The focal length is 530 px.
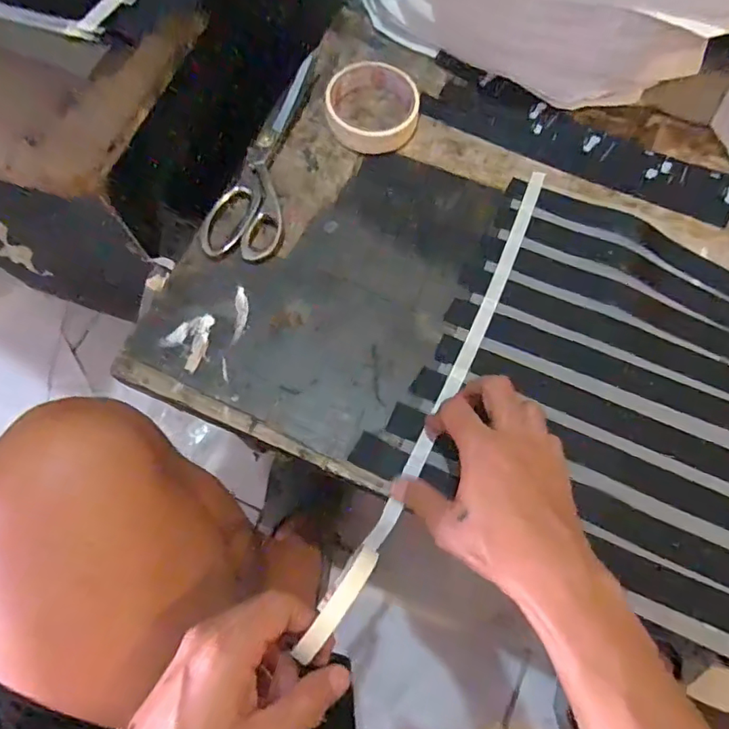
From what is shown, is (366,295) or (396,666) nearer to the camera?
(366,295)

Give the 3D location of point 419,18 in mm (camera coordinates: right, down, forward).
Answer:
(56, -351, 541)

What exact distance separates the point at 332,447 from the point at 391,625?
16.13 inches

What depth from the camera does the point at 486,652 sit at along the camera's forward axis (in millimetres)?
673

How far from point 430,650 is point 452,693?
54 mm

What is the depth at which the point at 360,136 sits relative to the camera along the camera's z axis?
511mm

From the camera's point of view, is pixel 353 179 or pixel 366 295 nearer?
pixel 366 295

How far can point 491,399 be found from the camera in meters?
0.366

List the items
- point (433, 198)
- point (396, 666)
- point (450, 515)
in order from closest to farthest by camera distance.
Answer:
point (450, 515)
point (433, 198)
point (396, 666)

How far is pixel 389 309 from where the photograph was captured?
44.6 centimetres

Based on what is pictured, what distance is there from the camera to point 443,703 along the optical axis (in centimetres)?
66.1

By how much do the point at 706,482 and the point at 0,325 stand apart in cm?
96.9

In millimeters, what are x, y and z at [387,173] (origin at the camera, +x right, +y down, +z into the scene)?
(22, -182, 506)

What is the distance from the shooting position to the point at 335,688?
0.310 m

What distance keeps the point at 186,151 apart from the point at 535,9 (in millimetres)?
380

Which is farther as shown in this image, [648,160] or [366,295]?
[648,160]

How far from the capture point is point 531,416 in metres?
0.367

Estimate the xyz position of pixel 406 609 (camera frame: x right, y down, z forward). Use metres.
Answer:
(0.055, 0.320, 0.697)

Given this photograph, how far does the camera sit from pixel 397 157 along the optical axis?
0.515 m

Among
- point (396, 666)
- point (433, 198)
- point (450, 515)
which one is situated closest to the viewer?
point (450, 515)

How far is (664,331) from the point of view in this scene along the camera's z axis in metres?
0.451

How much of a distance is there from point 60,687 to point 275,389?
22.7 cm

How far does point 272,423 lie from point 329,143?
279mm
